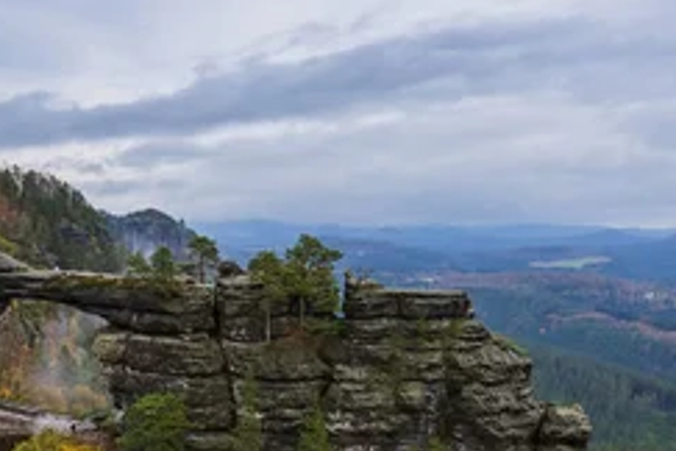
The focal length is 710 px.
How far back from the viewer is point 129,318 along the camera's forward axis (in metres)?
47.5

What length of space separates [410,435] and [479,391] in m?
5.15

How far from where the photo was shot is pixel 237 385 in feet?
149

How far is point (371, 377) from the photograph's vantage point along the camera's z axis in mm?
47085

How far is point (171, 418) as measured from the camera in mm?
41819

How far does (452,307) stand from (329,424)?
11.0 meters

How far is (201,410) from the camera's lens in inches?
1769

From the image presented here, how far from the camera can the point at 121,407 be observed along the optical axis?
4742cm

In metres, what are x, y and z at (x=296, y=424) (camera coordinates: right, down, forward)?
(-2.71, 13.19, 46.10)

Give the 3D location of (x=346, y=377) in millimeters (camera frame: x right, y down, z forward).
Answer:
(429, 10047, 46813)

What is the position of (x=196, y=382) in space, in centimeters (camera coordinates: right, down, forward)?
(-933, 1047, 4561)

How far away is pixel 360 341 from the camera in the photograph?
4756cm

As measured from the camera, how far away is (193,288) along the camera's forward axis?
155ft

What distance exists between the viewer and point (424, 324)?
48.2 m
